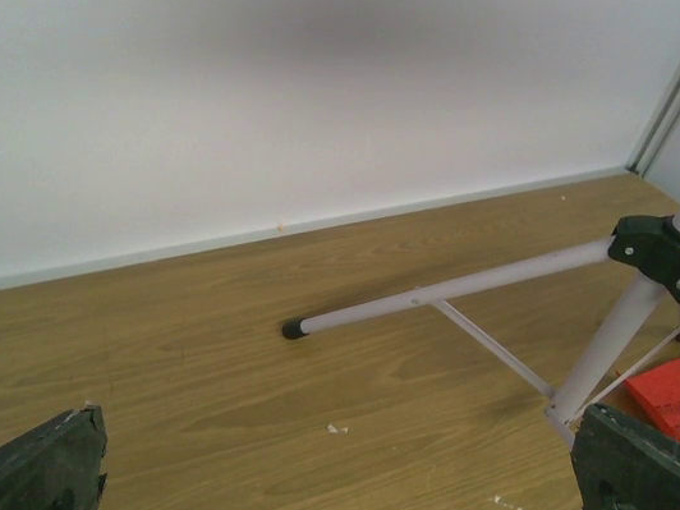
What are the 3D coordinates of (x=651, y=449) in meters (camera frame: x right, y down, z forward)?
(0.045, 0.028, 0.073)

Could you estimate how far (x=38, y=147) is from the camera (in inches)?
18.34

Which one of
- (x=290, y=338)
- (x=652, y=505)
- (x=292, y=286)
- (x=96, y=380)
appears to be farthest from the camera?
(x=292, y=286)

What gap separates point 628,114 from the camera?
779 millimetres

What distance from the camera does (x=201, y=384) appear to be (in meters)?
0.445

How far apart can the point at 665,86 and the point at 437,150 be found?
15.83 inches

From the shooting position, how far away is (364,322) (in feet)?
1.700

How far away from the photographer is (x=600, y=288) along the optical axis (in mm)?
594

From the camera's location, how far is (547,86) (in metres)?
0.675

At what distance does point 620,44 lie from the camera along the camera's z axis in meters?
0.676

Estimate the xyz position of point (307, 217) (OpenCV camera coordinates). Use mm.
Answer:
(-43, -48, 657)

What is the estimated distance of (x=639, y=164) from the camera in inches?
33.57

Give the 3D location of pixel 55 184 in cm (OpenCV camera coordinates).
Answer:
(-28.5, -7.0, 49.5)

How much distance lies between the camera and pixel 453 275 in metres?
0.587

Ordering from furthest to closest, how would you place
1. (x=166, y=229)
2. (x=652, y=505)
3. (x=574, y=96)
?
(x=574, y=96) → (x=166, y=229) → (x=652, y=505)

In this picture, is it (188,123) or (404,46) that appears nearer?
(188,123)

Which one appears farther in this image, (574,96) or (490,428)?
(574,96)

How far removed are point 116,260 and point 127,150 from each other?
0.132 meters

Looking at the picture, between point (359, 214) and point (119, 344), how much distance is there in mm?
343

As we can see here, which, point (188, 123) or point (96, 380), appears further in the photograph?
point (188, 123)

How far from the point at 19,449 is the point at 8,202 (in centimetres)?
50.6

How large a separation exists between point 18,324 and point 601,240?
1.655ft

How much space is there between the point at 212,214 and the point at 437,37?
1.070 feet
